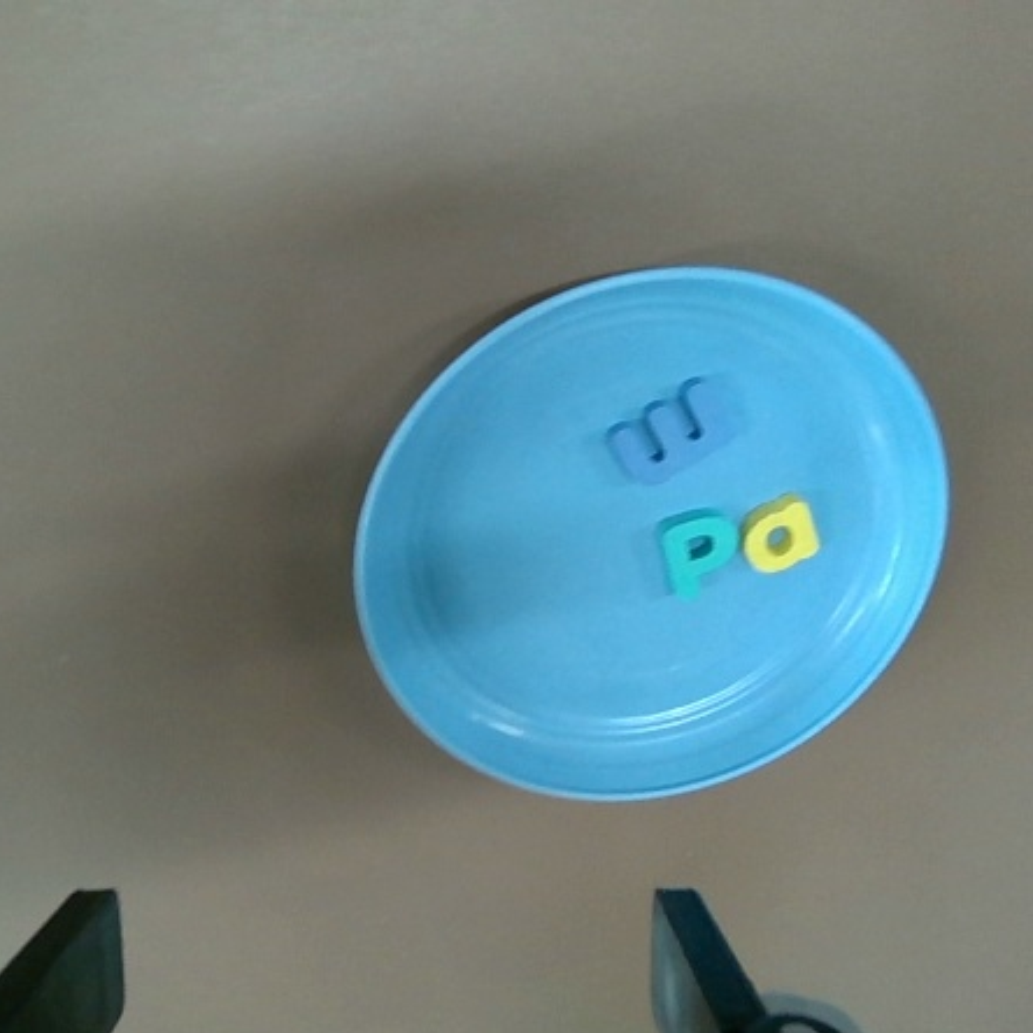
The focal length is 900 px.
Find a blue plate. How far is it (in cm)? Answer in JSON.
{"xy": [654, 524], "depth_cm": 31.0}
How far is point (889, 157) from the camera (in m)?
0.266
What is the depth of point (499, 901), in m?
0.394
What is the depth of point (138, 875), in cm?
37.2
